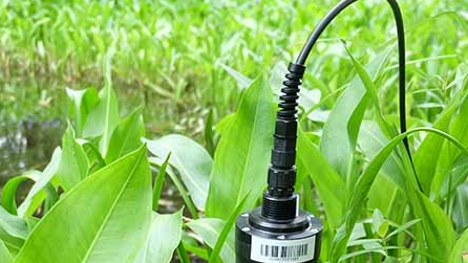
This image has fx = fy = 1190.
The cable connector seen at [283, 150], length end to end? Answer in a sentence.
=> My estimate is 5.0 inches.
